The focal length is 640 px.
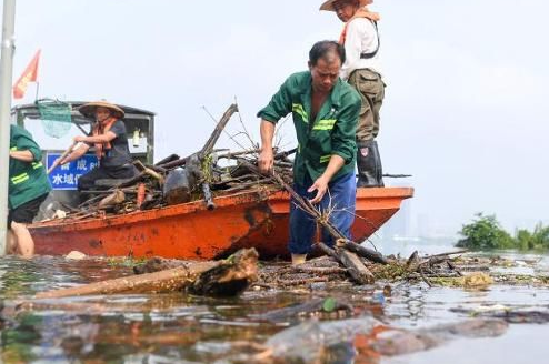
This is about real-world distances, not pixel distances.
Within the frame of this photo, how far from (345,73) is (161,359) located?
19.3 ft

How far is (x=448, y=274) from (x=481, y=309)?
2269mm

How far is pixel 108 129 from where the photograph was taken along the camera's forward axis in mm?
9565

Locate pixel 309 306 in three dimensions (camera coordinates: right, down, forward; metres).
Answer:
(0.16, 0.58, 3.00)

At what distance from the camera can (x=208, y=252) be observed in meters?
7.49

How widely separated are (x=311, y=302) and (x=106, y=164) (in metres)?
7.05

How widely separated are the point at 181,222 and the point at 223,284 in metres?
3.92

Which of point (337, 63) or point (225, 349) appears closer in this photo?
point (225, 349)

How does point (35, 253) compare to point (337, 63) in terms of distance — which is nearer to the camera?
point (337, 63)

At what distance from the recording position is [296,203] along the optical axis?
230 inches

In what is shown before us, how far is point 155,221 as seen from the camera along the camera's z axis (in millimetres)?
7641

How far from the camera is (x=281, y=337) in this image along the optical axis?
224cm

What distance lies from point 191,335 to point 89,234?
6.29 meters

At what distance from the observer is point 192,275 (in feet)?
12.8

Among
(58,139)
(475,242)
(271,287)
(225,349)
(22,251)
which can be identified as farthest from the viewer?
(475,242)

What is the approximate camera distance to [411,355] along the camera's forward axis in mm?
2148

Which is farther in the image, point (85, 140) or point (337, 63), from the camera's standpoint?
point (85, 140)

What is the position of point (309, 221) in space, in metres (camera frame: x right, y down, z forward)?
(0.33, 0.37, 5.99)

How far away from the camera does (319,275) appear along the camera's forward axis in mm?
4835

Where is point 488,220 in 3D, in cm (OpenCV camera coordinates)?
(630, 113, 1873)

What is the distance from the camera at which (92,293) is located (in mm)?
3628

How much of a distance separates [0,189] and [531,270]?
20.3ft

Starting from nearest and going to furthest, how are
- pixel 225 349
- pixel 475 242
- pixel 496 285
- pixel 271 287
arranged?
1. pixel 225 349
2. pixel 271 287
3. pixel 496 285
4. pixel 475 242
